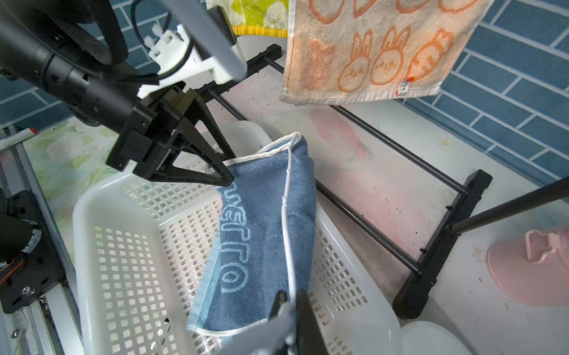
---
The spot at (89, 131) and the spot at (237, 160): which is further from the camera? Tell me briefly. The spot at (89, 131) is the farther one.
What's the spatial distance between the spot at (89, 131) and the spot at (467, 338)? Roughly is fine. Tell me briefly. About 787 millimetres.
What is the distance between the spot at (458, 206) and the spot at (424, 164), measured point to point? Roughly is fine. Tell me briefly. approx 94 millimetres
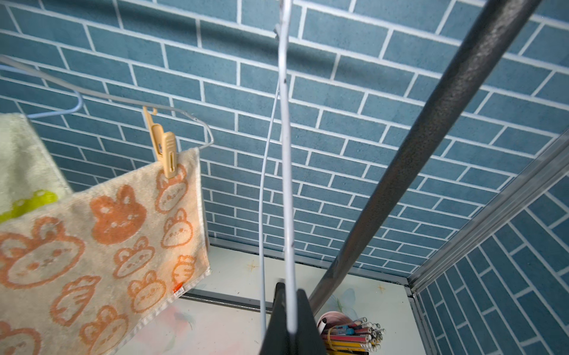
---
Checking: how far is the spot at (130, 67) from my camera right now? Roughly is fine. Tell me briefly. Around 360 millimetres.
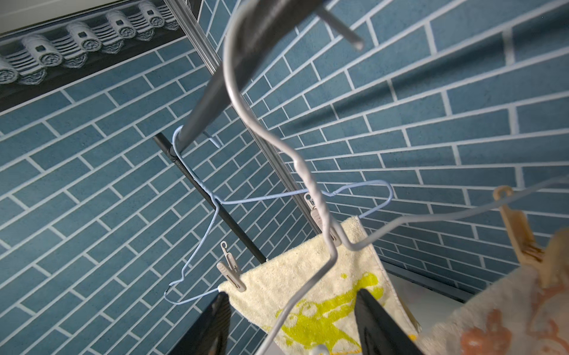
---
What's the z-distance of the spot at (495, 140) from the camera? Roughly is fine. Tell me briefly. Around 268 millimetres.
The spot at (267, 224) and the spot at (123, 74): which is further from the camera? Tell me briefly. The spot at (267, 224) sits farther back.
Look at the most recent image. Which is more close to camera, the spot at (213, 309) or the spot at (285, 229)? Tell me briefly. The closer one is the spot at (213, 309).
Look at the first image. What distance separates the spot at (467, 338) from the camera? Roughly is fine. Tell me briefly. The camera is 281 millimetres from the spot at (467, 338).
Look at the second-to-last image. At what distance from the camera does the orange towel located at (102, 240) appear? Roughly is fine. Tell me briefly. Approximately 203 millimetres.
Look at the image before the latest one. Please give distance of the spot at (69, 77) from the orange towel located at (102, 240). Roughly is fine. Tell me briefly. Straight line: 376 millimetres.
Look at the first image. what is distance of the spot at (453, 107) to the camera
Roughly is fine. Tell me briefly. Its depth is about 462 millimetres.
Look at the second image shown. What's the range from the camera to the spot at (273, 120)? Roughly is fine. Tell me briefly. Close to 388 millimetres.
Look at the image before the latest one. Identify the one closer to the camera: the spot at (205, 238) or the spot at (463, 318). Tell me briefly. The spot at (205, 238) is in front.
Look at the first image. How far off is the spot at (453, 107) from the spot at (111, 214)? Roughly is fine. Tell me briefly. Roughly 690 millimetres.
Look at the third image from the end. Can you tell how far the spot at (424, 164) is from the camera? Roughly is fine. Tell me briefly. The depth is 410 millimetres.
